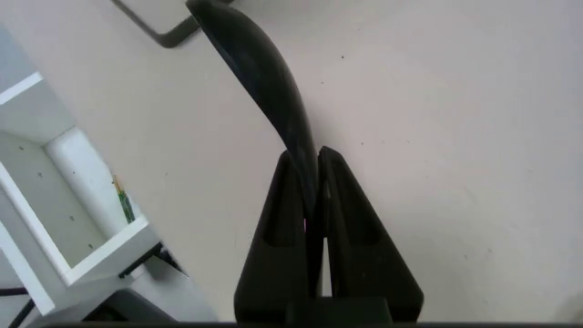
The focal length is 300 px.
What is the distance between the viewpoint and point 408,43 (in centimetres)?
21.3

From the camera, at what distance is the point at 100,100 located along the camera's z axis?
0.188 m

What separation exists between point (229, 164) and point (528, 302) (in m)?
0.196

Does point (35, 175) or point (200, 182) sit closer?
point (200, 182)

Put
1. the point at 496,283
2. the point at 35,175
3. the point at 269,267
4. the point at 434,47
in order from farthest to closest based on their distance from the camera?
the point at 35,175 → the point at 434,47 → the point at 496,283 → the point at 269,267

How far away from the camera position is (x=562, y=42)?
0.223 metres

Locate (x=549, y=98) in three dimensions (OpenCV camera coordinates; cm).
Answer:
(18.7, -4.7, 20.9)

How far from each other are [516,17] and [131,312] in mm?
803

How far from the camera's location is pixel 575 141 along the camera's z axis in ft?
0.663

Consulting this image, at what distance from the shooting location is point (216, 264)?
0.167 meters

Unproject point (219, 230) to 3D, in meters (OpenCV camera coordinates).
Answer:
(-0.040, 0.038, 0.172)

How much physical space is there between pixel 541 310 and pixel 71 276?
20.46 inches

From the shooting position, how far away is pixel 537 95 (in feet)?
0.688

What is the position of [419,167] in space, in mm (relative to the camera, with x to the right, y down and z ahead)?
(84, 2, 189)

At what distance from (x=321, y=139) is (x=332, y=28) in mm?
86

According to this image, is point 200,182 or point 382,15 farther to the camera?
point 382,15

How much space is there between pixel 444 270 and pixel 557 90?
0.523 ft

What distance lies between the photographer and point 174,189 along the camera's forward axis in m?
0.177

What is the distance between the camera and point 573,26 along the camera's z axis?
0.228 m

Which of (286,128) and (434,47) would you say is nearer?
(286,128)

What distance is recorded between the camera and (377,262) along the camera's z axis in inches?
2.93

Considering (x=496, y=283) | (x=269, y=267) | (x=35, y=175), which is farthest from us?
(x=35, y=175)

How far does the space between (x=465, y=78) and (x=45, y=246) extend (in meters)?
0.551
